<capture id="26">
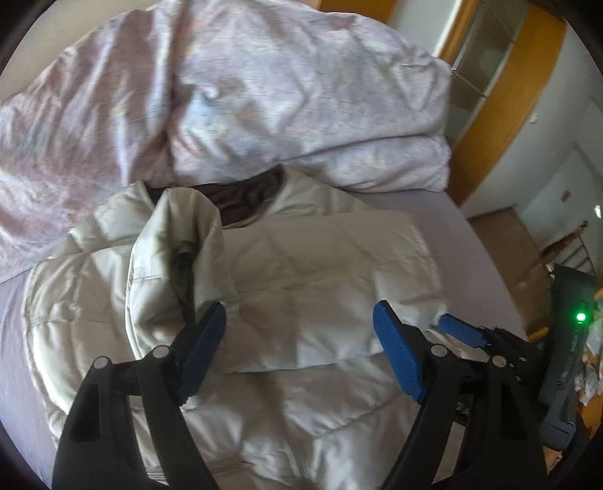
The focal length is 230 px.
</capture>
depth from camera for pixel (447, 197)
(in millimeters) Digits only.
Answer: 488
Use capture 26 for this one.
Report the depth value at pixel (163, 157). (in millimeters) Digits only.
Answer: 271
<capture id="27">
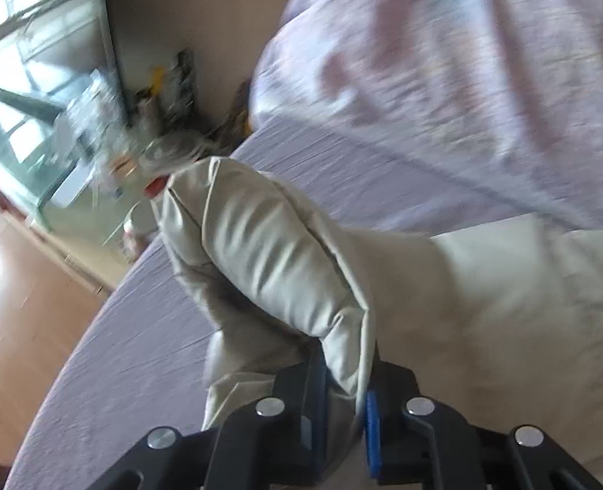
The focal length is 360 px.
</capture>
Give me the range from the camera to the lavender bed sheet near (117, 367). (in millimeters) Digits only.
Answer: 207
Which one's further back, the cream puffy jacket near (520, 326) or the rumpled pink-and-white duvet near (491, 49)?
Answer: rumpled pink-and-white duvet
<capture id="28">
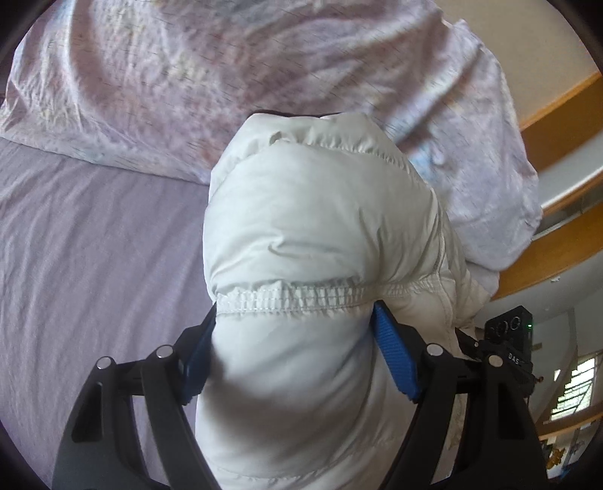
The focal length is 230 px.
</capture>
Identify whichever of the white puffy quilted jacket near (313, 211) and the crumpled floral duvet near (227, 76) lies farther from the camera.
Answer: crumpled floral duvet
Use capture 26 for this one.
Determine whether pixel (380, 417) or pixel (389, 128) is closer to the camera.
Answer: pixel (380, 417)
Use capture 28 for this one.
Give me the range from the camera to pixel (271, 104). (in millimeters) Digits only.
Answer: 176
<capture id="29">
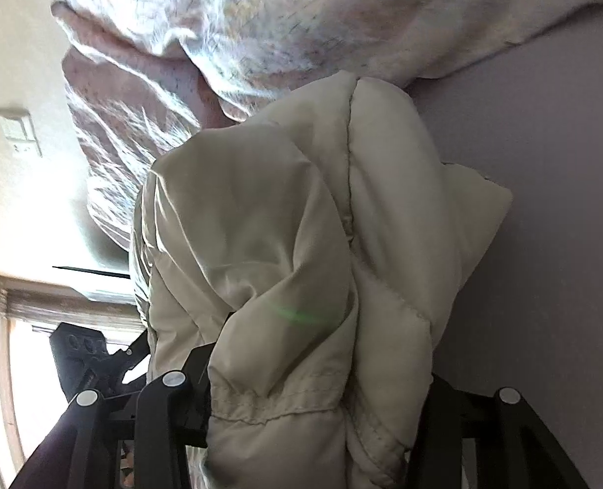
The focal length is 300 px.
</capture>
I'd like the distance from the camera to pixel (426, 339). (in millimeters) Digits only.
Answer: 71
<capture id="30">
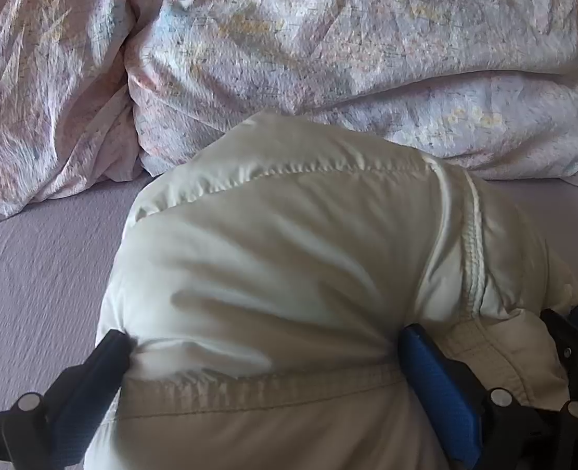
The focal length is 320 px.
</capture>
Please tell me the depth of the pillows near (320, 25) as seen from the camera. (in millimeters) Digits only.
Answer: 211
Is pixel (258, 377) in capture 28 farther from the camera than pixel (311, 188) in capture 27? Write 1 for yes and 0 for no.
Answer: 0
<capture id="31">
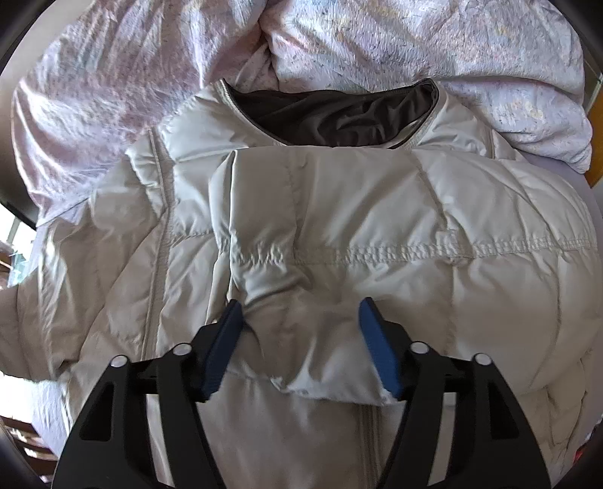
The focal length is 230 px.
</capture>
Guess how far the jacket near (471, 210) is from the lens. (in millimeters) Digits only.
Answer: 117
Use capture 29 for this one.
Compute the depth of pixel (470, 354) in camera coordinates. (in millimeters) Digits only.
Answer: 129
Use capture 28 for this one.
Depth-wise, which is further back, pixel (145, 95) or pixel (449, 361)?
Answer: pixel (145, 95)
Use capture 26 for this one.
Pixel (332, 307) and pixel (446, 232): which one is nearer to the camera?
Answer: pixel (332, 307)
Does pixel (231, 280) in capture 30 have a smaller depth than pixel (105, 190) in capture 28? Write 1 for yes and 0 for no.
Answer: 1
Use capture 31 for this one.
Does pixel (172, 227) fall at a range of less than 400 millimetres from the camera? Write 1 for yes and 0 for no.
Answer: 1
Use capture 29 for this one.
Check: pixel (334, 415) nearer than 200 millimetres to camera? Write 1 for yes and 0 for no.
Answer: 1
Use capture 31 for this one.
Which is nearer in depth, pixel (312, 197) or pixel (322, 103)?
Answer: pixel (312, 197)
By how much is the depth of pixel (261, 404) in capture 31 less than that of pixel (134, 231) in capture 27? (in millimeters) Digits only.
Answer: 436
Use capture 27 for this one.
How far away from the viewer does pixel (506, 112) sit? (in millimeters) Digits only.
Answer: 295
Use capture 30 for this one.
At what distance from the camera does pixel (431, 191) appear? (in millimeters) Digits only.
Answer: 119
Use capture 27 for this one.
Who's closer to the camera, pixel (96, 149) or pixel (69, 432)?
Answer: pixel (69, 432)
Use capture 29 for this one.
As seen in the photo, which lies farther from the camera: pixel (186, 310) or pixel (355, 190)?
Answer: pixel (186, 310)
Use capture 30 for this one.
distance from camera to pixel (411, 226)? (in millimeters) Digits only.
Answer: 113
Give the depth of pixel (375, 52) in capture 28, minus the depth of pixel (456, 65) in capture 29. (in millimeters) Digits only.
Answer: 20
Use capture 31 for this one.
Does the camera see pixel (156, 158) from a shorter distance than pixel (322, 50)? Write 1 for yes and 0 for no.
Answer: 0
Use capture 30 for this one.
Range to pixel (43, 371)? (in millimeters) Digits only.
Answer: 153
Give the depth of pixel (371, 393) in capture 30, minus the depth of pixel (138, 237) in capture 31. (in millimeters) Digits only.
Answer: -71
